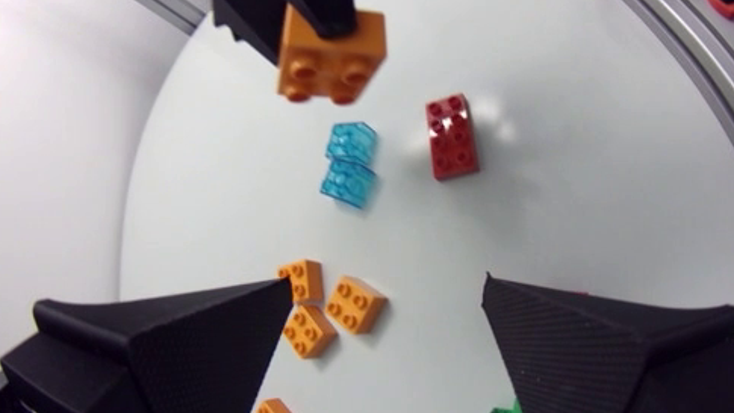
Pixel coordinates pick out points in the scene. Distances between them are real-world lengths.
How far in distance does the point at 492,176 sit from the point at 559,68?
99 millimetres

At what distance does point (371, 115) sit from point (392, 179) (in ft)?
0.224

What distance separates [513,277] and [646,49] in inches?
7.85

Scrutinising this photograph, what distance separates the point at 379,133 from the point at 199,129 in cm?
34.9

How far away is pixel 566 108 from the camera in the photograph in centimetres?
20.1

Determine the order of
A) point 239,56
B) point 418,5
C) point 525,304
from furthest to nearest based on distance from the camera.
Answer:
point 239,56 > point 418,5 > point 525,304

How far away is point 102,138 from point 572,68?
2.963 ft

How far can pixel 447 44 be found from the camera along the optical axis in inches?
10.66

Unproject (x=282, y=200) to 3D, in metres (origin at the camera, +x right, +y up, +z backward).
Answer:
(-0.082, 0.006, -0.328)

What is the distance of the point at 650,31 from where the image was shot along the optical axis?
0.170 m

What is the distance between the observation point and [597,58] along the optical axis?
7.62 inches

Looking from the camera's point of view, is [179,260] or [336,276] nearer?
[336,276]

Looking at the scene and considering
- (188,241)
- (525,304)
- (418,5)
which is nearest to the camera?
(525,304)

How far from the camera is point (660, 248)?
14.6cm

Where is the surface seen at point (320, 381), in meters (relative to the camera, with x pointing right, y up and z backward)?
(-0.039, -0.141, -0.250)

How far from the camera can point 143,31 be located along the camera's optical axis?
2.639ft

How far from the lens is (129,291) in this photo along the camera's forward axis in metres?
0.514

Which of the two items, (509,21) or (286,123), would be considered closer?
(509,21)

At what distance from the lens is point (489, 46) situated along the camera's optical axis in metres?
0.247

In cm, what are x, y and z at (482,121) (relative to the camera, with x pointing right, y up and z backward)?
(8.3, 6.1, -23.5)

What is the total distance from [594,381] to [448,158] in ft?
0.641

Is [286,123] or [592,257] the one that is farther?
[286,123]

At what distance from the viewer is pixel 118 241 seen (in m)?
0.613
